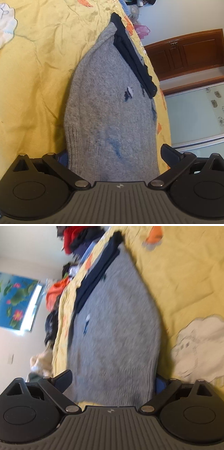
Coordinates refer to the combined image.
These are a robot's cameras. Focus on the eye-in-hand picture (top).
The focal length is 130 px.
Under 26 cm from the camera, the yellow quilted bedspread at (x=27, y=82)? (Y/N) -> Y
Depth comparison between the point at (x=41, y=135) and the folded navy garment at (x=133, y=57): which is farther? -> The folded navy garment at (x=133, y=57)
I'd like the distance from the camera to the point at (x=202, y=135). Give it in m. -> About 1.015 m
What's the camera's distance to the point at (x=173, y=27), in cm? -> About 178.9 cm
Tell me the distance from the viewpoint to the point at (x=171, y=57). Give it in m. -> About 2.216 m
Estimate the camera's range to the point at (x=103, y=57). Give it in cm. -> About 25.1 cm
